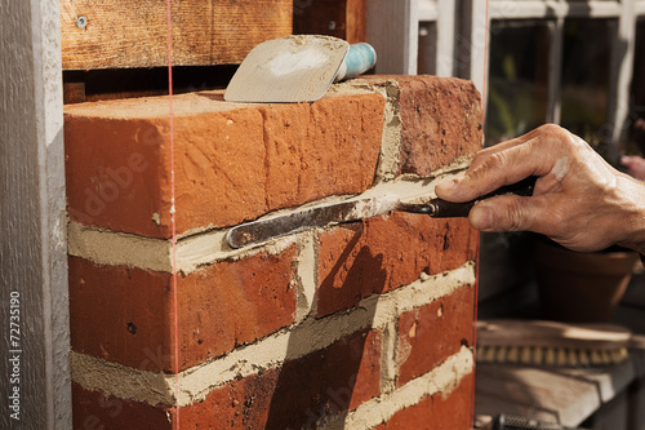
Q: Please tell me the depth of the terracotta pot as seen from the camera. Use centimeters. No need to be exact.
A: Roughly 193 centimetres from the viewpoint.
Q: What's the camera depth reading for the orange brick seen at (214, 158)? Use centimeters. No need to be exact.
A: Around 84 centimetres.
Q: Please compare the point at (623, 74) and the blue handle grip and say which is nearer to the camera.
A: The blue handle grip sits closer.
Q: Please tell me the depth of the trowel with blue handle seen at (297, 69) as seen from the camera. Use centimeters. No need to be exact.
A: Estimated at 92 centimetres.
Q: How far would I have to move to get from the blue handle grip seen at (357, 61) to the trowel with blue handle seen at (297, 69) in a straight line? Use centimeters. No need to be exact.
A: ~10 centimetres
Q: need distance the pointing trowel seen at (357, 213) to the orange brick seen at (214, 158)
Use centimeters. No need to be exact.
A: Around 15 centimetres.
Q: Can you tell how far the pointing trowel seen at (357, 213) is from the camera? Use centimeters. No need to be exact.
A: It's 95 centimetres away.
